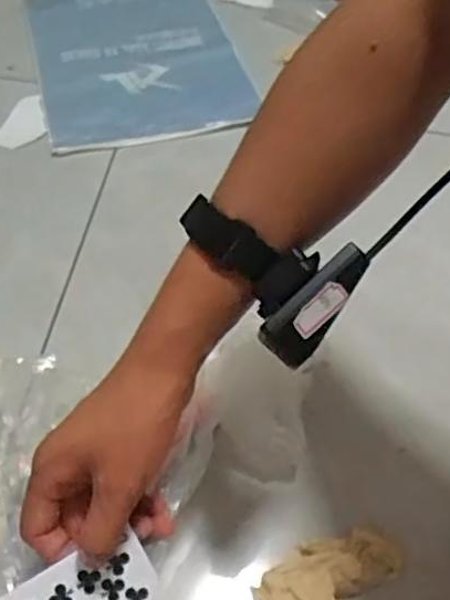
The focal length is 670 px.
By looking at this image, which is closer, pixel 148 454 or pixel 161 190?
pixel 148 454

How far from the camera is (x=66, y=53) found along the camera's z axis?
84.3cm

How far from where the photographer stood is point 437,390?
23.80 inches

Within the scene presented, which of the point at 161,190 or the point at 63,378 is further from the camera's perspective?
the point at 161,190

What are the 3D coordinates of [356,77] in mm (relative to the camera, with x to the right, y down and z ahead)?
(66, -112, 335)

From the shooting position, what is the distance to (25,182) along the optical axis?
2.347ft

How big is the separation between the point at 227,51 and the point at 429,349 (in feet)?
1.56

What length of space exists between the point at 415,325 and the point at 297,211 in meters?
0.32

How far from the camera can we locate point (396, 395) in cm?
59.4

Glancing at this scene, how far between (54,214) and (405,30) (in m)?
0.46

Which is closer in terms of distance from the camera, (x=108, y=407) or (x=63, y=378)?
(x=108, y=407)

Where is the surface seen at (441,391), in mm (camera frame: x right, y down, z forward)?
(187, 78, 605)

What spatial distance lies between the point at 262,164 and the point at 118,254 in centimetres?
34.1

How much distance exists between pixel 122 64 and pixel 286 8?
26.6cm

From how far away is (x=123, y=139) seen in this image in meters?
0.76

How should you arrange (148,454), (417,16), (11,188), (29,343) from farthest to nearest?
(11,188), (29,343), (148,454), (417,16)

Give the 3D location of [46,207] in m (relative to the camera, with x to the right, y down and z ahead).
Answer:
(-0.190, -0.099, 0.696)

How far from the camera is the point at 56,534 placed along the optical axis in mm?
385

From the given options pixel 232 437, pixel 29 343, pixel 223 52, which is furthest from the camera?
pixel 223 52

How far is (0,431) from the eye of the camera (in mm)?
526

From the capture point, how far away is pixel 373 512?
0.53 m

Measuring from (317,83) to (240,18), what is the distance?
62.6cm

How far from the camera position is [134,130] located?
773 millimetres
